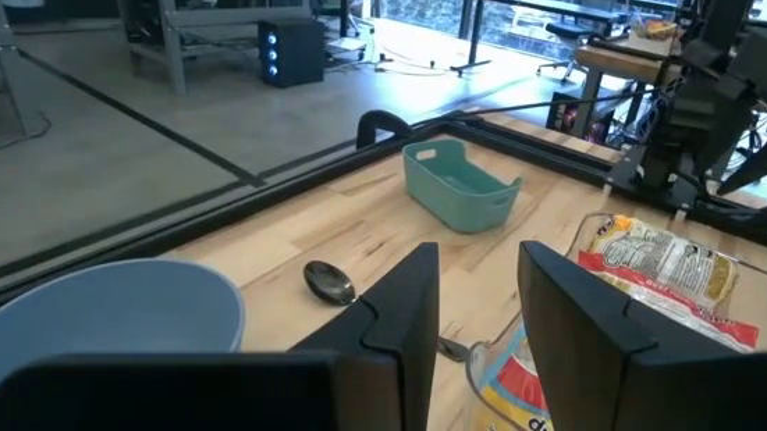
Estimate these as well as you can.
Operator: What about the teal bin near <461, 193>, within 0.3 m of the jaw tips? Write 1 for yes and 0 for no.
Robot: 0
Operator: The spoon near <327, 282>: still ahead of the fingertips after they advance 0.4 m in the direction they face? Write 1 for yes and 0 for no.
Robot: 0
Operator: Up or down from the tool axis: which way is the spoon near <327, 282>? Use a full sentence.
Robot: In the gripper's own frame, the vertical direction toward the spoon near <327, 282> is down.
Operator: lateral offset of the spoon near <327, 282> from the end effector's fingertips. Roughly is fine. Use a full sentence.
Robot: The lateral offset of the spoon near <327, 282> from the gripper fingertips is 0.12 m left.
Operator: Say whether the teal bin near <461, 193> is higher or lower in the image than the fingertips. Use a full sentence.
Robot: In the image, the teal bin near <461, 193> appears higher than the fingertips.
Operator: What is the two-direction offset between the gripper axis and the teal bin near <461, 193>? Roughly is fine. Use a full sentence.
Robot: In the gripper frame, pointing the fingers straight at the teal bin near <461, 193> calls for a shift of 0.01 m right and 0.13 m down.
